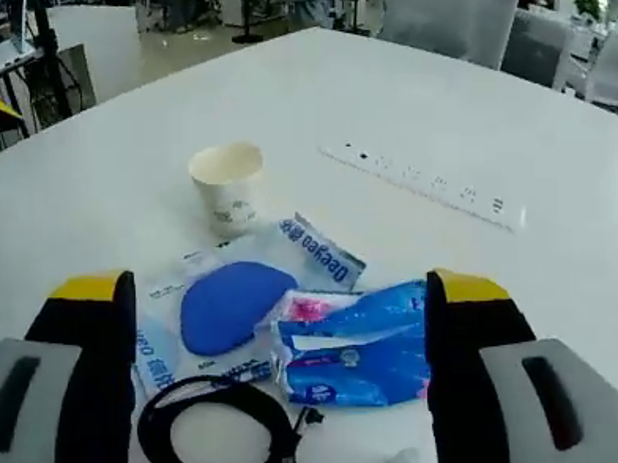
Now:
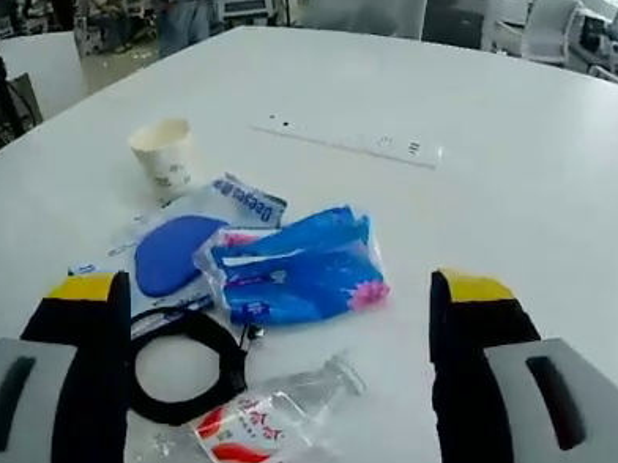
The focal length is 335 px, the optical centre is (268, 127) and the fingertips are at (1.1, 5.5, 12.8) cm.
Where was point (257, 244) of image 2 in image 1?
[332, 321]
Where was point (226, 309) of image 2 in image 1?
[285, 388]
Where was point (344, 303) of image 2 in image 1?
[415, 391]
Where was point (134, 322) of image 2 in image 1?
[176, 386]
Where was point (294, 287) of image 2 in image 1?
[364, 371]
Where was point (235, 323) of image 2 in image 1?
[293, 403]
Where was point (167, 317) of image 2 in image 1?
[215, 385]
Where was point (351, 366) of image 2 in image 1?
out of view
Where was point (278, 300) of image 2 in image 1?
[344, 383]
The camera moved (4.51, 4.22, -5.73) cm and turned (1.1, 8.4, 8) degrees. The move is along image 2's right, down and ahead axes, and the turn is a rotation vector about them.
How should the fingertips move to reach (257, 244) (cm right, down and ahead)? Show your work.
Same point in image 1: (332, 321)
Lens distortion: too large to triangulate
Depth ≈ 26.5 cm
Right of the camera ≈ -0.9 cm
Down from the camera ≈ 9.7 cm
From the fingertips = (right, down, depth) - fingertips = (-0.9, 9.7, 26.5) - (1.1, 5.5, 12.8) = (-2.0, 4.2, 13.7) cm
Would closing now pinch that exact spot? no
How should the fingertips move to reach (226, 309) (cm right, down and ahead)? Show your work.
Same point in image 1: (285, 388)
Lens distortion: too large to triangulate
Depth ≈ 23.6 cm
Right of the camera ≈ -3.4 cm
Down from the camera ≈ 14.4 cm
From the fingertips = (right, down, depth) - fingertips = (-3.4, 14.4, 23.6) - (1.1, 5.5, 12.8) = (-4.5, 8.9, 10.8) cm
Would closing now pinch that exact spot? no
